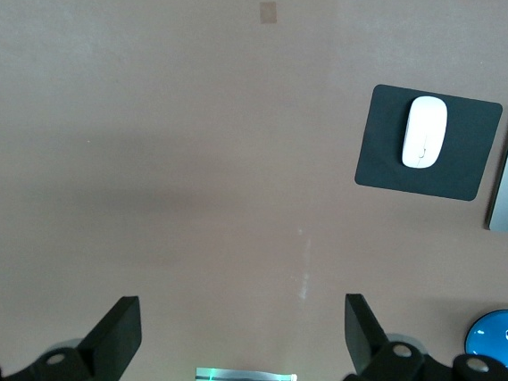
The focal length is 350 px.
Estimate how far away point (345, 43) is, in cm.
52.0
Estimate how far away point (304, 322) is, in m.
0.636
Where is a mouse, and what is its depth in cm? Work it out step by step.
Location: (425, 133)
Endpoints: (419, 168), (431, 96)
Apparent span = sqrt((431 - 419)^2 + (168 - 96)^2) = 73 px
Actual span ≈ 11.1 cm
Distance = focal length * actual span / apparent span = 350 * 11.1 / 73 = 53.2 cm
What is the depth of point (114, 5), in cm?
50.9
